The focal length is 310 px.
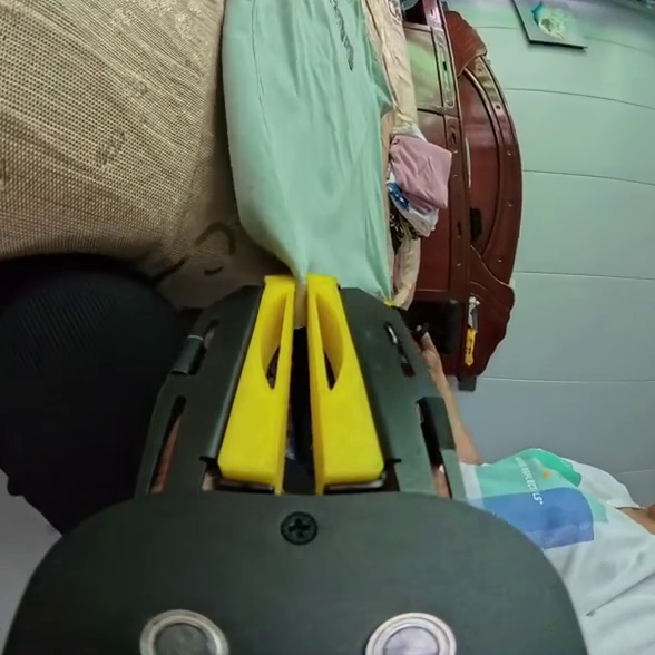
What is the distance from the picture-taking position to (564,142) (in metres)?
1.36

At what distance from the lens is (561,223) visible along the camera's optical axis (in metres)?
1.43

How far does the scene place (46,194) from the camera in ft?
0.29

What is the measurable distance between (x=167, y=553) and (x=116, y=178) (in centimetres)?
14.5

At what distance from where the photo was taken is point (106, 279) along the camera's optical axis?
0.442 ft

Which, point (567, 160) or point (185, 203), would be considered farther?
point (567, 160)

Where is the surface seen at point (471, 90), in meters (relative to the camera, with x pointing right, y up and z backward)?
(0.913, 1.372, -1.428)

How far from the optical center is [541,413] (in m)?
1.56

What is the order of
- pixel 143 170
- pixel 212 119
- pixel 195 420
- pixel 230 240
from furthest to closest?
pixel 230 240 → pixel 212 119 → pixel 143 170 → pixel 195 420

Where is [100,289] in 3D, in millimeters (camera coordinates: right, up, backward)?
(-112, 16, -129)

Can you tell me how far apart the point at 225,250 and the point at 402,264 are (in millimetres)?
1144

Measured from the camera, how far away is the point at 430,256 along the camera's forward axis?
1.40 m

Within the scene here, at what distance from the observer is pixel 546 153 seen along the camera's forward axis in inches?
55.35

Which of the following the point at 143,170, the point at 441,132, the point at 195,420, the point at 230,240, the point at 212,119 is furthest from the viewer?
the point at 441,132

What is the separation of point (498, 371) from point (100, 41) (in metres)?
1.90

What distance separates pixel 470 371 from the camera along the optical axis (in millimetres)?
1566

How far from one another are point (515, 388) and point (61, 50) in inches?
77.81

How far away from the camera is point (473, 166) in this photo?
1460 millimetres

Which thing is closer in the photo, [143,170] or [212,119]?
[143,170]

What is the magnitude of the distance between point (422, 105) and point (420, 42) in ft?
1.70

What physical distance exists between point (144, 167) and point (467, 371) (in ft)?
5.53

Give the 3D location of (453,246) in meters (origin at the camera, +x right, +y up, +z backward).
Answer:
(0.611, 0.369, -1.404)

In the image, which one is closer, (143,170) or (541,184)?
(143,170)
